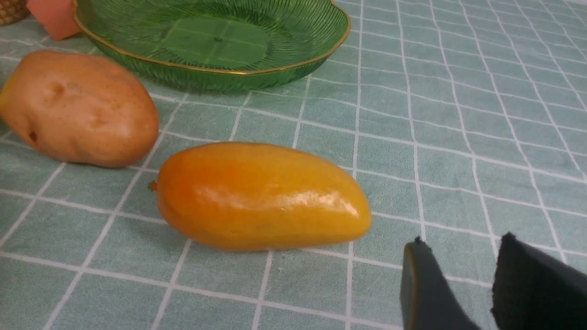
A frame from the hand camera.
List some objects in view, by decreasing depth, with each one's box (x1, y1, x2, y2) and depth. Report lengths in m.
- green glass plate: [74, 0, 351, 91], 0.409 m
- brown potato: [0, 50, 159, 168], 0.239 m
- orange mango: [153, 142, 371, 252], 0.205 m

